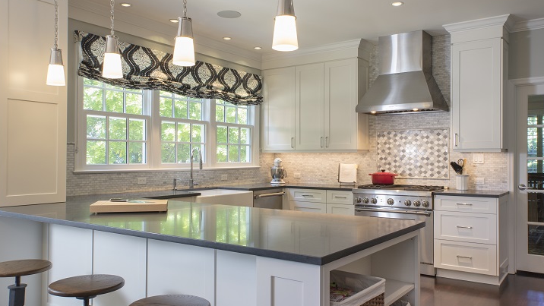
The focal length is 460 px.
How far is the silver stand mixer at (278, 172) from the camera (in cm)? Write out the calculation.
Endpoints: (278, 157), (278, 184)
True span ≈ 38.4 cm
Apparent span = 184 - 157 = 27 px
Distance from the camera = focal length * true span / apparent span = 460 * 38.4 / 27 = 654.2 cm
